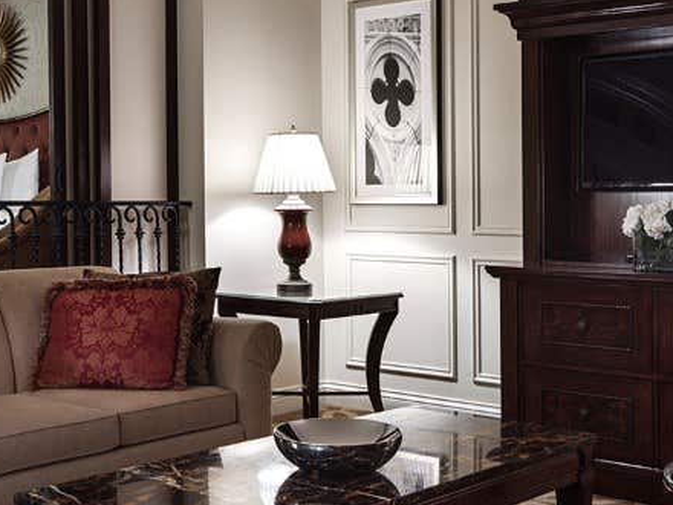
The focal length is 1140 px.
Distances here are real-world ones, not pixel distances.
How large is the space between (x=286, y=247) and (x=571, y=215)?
1266 mm

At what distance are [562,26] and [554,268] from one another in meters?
0.91

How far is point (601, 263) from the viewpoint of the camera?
449cm

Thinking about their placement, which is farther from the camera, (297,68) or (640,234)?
(297,68)

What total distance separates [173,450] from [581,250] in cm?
196

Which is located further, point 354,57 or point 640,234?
point 354,57

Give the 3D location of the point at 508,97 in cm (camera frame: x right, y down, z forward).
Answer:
(77, -69, 515)

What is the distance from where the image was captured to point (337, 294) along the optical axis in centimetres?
581

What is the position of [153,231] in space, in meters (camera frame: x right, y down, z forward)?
(-0.82, -0.09, 5.10)

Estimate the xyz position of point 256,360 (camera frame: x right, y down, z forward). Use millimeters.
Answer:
(-274, 368, 3883)

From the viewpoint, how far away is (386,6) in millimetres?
5500

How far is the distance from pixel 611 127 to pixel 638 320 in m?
0.89

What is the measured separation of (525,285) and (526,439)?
4.68 ft

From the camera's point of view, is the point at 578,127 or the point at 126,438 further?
the point at 578,127

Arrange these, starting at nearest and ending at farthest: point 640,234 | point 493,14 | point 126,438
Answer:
1. point 126,438
2. point 640,234
3. point 493,14

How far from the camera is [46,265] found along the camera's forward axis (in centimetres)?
464

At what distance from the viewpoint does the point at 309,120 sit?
571 cm

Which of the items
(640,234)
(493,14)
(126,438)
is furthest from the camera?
(493,14)

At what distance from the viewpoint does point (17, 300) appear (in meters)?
3.89

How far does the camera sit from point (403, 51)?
5.46 metres

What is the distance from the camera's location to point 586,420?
4.12 meters

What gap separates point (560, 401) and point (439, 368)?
1.29 metres

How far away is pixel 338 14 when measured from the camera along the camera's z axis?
5.71 metres
